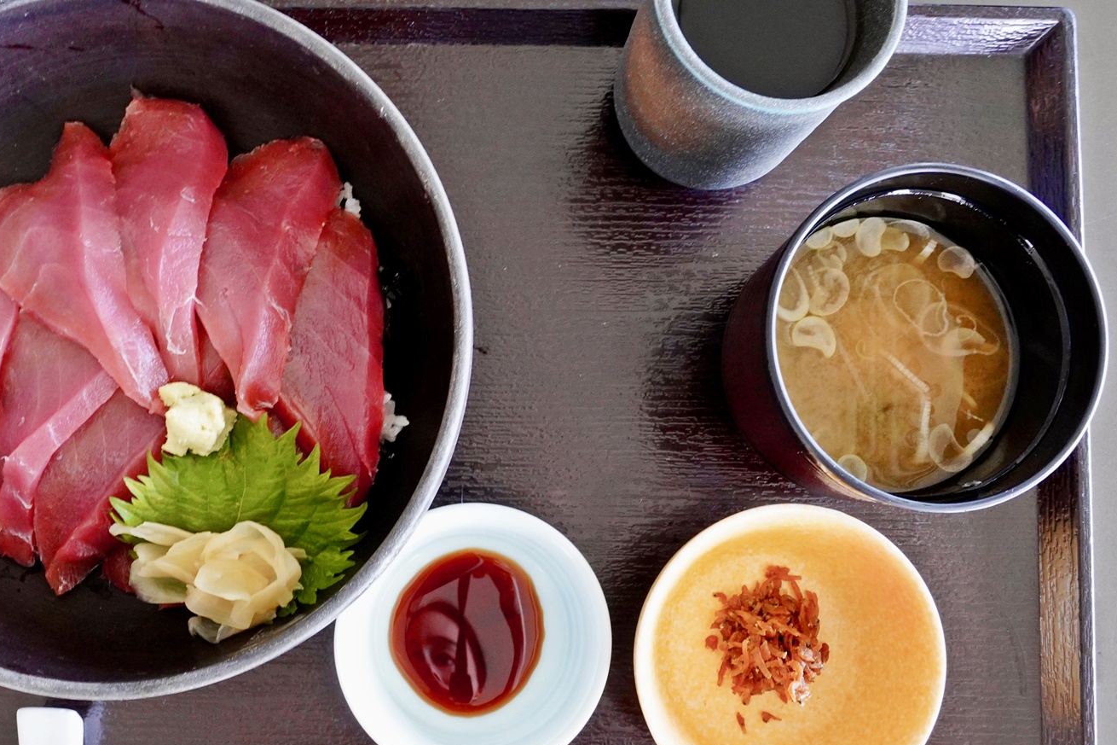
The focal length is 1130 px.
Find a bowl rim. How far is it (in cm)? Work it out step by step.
Location: (801, 427)
Edges: (923, 165), (930, 509)
Size in pixels = √((930 − 923)² + (509 − 165)²) = 344 px
True size ≈ 10.2 cm
Depth = focal length × true size ÷ size in pixels = 1130 × 10.2 ÷ 344 = 33.5 cm
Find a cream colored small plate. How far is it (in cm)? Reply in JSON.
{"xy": [840, 699], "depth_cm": 38.6}
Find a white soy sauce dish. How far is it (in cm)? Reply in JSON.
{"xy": [541, 689], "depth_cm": 37.5}
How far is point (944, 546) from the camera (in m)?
0.391
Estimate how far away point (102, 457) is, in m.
0.350
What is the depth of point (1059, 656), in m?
0.385
